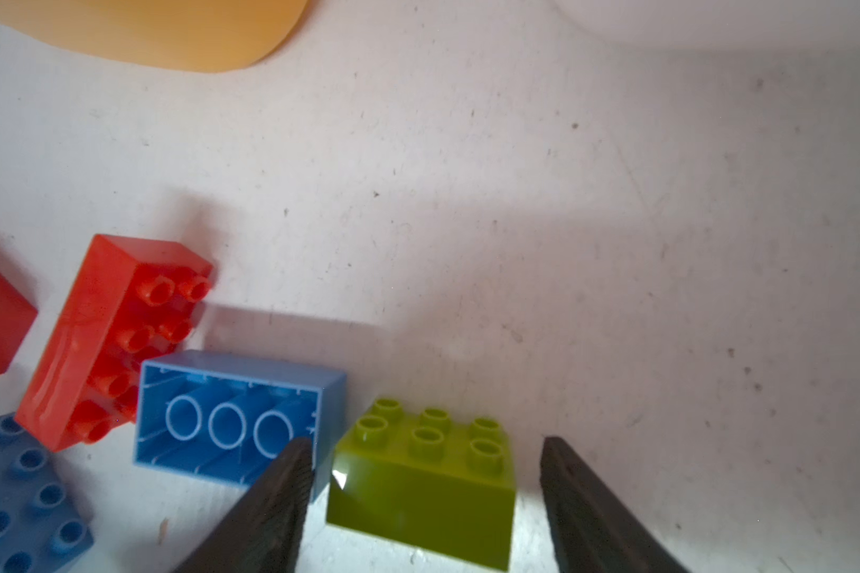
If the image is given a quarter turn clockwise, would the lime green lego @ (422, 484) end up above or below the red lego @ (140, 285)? Below
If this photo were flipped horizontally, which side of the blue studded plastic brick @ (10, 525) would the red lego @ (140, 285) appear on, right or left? Left
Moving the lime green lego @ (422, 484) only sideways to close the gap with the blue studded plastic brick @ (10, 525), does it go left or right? Left
